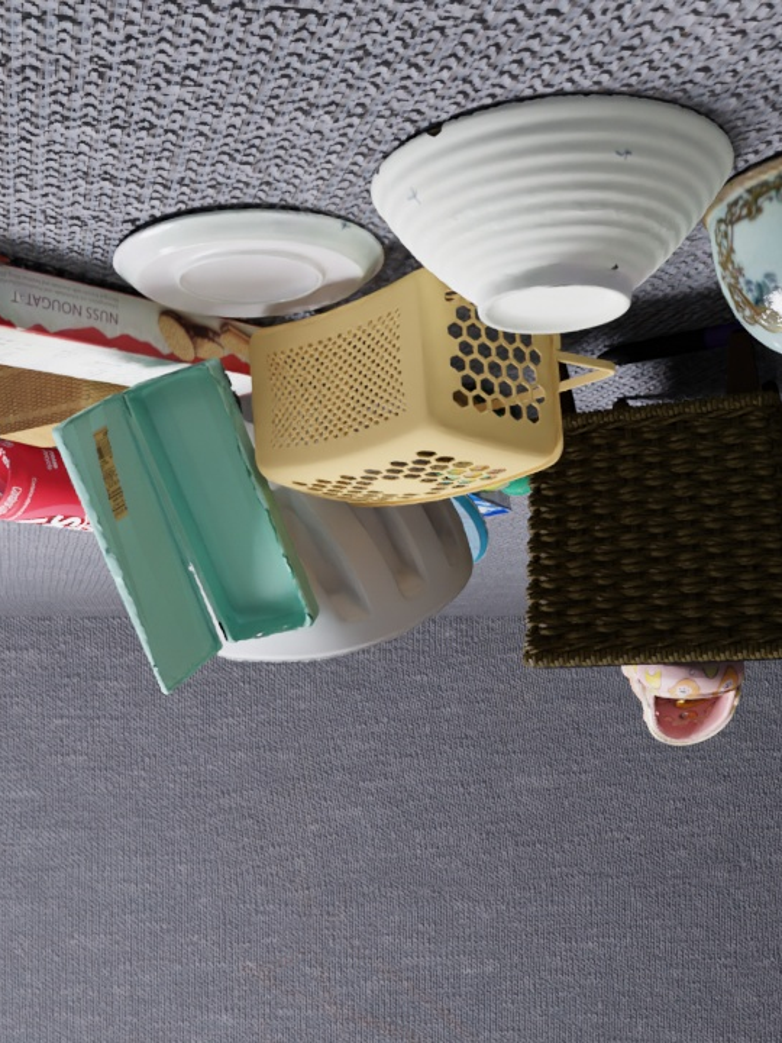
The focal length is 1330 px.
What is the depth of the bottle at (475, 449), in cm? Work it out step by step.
Edge pixels: (409, 441), (544, 441)
Actual size parallel to the image plane ≈ 11.6 cm
Size in pixels = 544 - 409 = 135 px
Depth = focal length · actual size / size in pixels = 1330 · 11.6 / 135 = 114.3 cm
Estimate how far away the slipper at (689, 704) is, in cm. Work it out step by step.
Edge pixels: (622, 673), (744, 673)
Actual size parallel to the image plane ≈ 9.9 cm
Size in pixels = 744 - 622 = 122 px
Depth = focal length · actual size / size in pixels = 1330 · 9.9 / 122 = 107.9 cm
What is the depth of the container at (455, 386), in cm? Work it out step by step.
Edge pixels: (254, 439), (615, 365)
Actual size parallel to the image plane ≈ 22.9 cm
Size in pixels = √((615 - 254)² + (439 - 365)²) = 369 px
Depth = focal length · actual size / size in pixels = 1330 · 22.9 / 369 = 82.5 cm
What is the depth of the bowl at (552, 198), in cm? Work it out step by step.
Edge pixels: (372, 178), (730, 176)
Actual size parallel to the image plane ≈ 17.8 cm
Size in pixels = √((730 - 372)² + (178 - 176)²) = 358 px
Depth = focal length · actual size / size in pixels = 1330 · 17.8 / 358 = 66.1 cm
